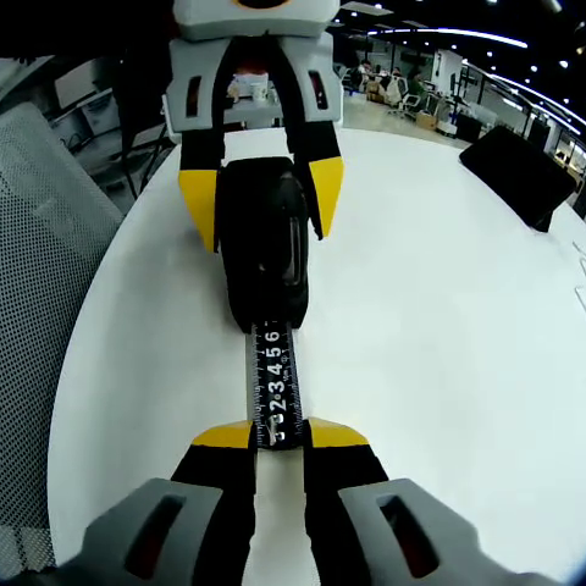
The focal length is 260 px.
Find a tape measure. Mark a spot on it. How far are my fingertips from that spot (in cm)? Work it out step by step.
Where the fingertips would meet: pixel (280, 418), depth ≈ 12.5 cm
Tape measure: pixel (275, 372), depth ≈ 13.2 cm
Forward = object depth - fingertip depth = 13.2 - 12.5 = 0.7 cm
Right of the fingertips ≈ -0.3 cm
Down from the fingertips ≈ -2.4 cm
Distance = √(forward² + right² + down²) = √(0.7² + (-0.3)² + (-2.4)²) = 2.5 cm
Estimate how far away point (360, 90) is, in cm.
363.6
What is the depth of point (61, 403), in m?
0.125
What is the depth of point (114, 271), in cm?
19.9
